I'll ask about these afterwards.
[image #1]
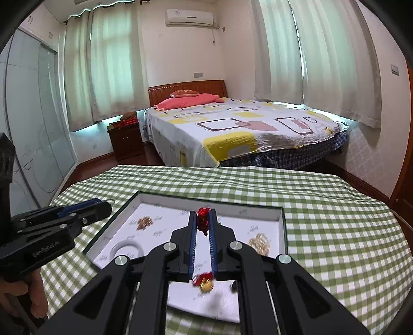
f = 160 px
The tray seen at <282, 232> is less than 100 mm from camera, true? no
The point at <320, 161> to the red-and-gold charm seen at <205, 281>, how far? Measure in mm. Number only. 1199
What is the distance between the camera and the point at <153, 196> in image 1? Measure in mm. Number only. 358
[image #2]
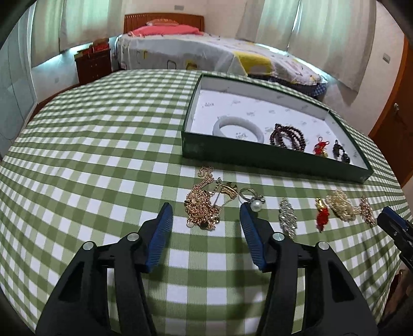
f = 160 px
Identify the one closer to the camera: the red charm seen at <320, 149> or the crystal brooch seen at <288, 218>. crystal brooch
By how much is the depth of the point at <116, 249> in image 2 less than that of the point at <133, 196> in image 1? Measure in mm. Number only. 291
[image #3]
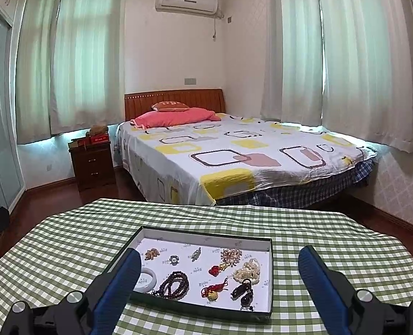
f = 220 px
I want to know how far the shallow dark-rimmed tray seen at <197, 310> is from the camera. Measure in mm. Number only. 314
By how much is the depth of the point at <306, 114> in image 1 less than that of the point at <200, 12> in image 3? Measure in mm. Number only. 1522
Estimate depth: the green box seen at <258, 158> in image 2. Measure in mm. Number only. 163
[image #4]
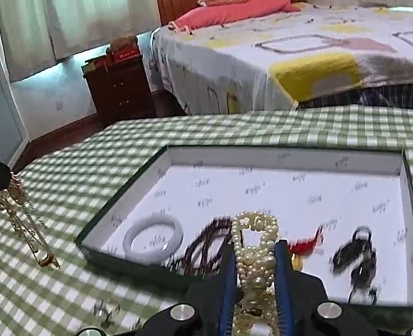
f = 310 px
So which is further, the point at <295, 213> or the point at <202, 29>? point at <202, 29>
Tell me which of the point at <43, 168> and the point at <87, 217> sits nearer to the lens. point at <87, 217>
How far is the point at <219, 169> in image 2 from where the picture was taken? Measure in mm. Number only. 167
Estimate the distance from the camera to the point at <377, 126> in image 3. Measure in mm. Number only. 1259
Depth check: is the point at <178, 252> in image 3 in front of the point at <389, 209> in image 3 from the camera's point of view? yes
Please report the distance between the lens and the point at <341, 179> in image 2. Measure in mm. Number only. 182
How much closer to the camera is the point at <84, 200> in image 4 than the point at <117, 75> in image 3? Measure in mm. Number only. 1809
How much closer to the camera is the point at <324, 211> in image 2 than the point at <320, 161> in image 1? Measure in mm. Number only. 807
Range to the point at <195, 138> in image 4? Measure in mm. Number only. 530
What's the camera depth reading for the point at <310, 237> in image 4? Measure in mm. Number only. 274
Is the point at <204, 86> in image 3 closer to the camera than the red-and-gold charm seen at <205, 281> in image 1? no
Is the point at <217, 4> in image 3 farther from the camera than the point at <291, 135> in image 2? yes
